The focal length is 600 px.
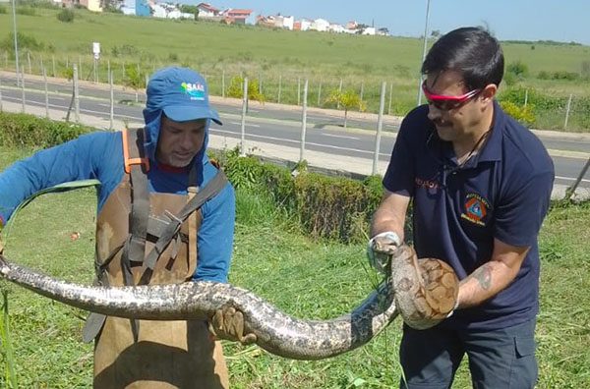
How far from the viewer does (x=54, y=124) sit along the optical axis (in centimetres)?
1733

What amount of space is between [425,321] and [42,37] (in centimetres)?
8548

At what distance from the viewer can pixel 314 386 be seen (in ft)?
16.6

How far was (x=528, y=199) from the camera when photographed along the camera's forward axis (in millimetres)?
2629

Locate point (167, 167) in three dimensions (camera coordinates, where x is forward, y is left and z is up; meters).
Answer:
(2.94, 0.62, 0.13)

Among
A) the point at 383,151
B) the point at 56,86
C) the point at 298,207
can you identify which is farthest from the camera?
the point at 56,86

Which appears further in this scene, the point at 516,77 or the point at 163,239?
the point at 516,77

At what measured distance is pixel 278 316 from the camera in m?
2.78

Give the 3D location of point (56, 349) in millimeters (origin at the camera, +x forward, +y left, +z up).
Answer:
(5672, 2248, -1460)

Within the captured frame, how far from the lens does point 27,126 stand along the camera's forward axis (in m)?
17.9

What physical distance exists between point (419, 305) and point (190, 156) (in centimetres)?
127

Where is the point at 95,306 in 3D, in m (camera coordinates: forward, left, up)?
(2.71, 0.90, -0.51)

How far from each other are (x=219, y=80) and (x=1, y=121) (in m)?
33.6

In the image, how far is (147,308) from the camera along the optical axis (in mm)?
2740

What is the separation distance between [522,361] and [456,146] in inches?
42.7

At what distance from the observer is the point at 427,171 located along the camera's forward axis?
2879 mm

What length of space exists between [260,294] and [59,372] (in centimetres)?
259

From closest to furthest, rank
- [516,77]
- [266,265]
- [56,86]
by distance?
[266,265], [56,86], [516,77]

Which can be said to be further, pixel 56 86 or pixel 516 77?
pixel 516 77

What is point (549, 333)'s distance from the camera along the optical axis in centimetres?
586

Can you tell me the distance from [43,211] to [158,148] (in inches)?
424

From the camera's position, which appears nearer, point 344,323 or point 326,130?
point 344,323

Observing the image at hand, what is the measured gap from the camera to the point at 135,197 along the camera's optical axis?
2807 mm
